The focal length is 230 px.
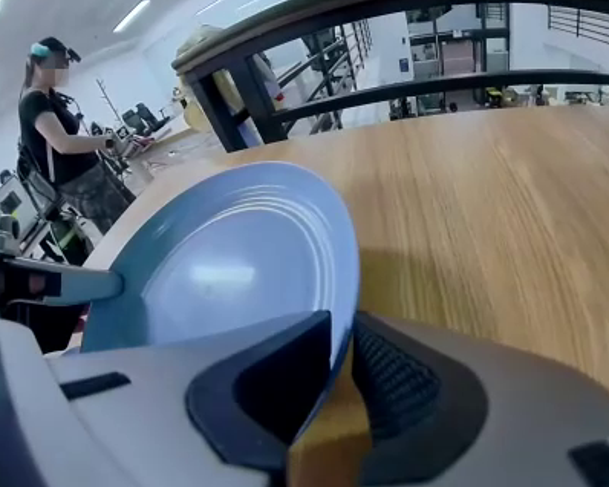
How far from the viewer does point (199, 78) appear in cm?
49.1

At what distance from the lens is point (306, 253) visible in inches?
6.27

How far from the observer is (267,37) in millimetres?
369

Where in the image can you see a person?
(52,129)

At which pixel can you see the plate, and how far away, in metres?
(228,261), 0.195 metres

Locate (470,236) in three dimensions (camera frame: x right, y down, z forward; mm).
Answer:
(152, -2, 180)

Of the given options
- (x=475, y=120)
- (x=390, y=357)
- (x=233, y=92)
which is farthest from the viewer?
(x=233, y=92)

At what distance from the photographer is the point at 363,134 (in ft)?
1.20

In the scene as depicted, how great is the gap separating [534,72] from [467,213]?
47.2 cm

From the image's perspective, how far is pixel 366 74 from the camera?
284.8 centimetres

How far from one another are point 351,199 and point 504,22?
23.776 feet

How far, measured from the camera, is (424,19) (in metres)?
3.40

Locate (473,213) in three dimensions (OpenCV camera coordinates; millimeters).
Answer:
(169, -25, 191)

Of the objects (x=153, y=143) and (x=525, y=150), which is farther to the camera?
(x=153, y=143)

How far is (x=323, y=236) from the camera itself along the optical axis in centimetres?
15.2

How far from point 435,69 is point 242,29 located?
656.7 centimetres

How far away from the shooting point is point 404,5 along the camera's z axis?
25.0 cm

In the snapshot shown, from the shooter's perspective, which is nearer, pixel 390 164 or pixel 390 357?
pixel 390 357

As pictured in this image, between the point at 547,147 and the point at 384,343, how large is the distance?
0.35m
